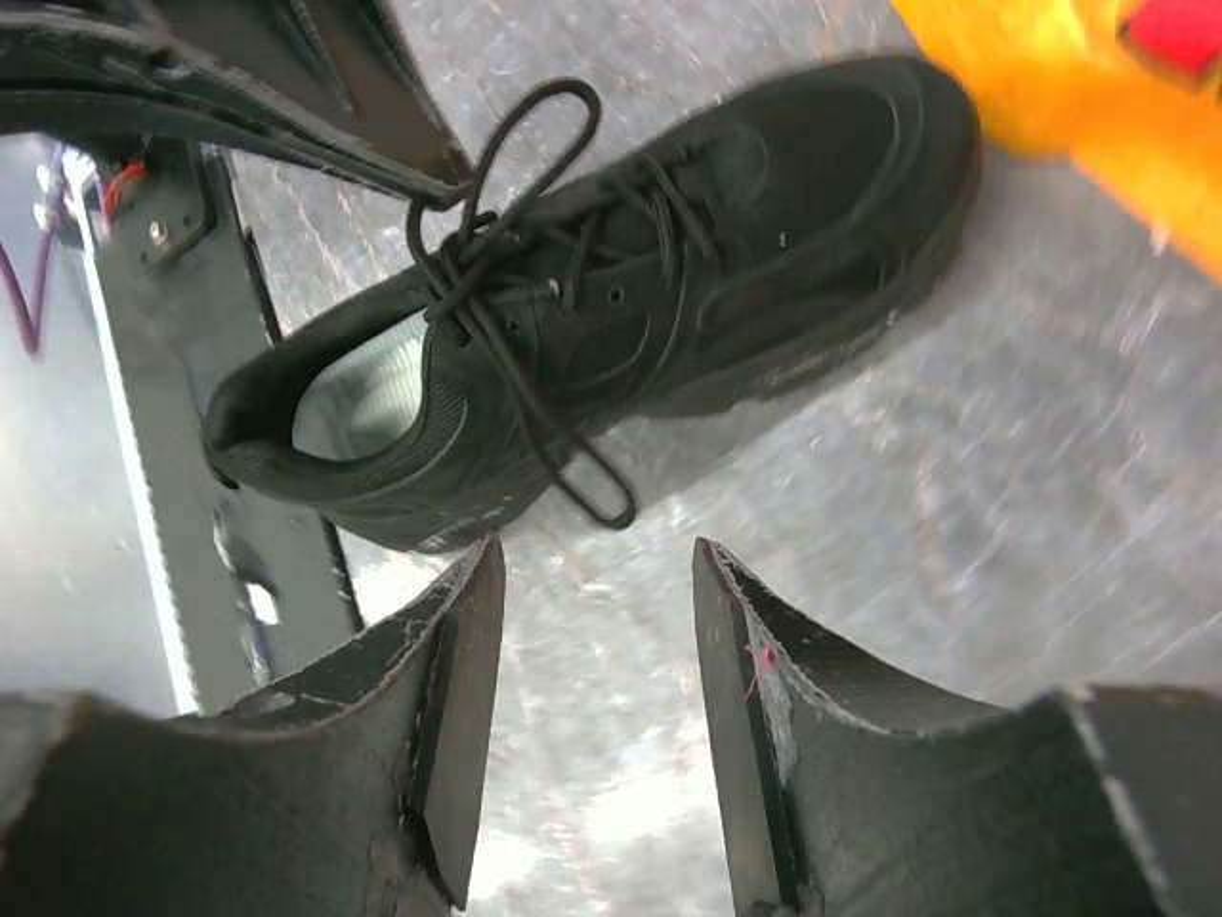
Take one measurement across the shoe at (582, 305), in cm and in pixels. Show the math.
True span ≈ 23.8 cm
Edge pixels: (315, 508), (912, 57)
Span in pixels = √((912 - 315)² + (508 - 57)²) = 748 px
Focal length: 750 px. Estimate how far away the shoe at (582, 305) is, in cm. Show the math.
Distance from the camera = focal length × true span / span in pixels = 750 × 23.8 / 748 = 23.9 cm
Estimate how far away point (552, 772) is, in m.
0.31
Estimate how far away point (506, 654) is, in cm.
32.2
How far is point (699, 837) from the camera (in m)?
0.28
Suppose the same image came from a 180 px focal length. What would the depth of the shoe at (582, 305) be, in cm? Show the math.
Distance from the camera = focal length × true span / span in pixels = 180 × 23.8 / 748 = 5.7 cm
